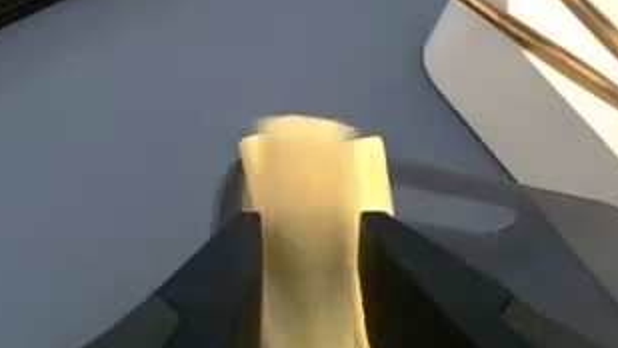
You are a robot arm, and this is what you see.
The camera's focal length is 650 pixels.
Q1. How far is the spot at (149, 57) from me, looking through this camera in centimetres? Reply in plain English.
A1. It's 27.2 cm away.

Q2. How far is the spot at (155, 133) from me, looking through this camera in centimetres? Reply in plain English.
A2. It's 25.8 cm away.

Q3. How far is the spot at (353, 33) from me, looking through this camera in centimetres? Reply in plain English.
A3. It's 31.2 cm away.

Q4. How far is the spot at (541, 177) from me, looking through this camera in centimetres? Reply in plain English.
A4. It's 28.3 cm away.

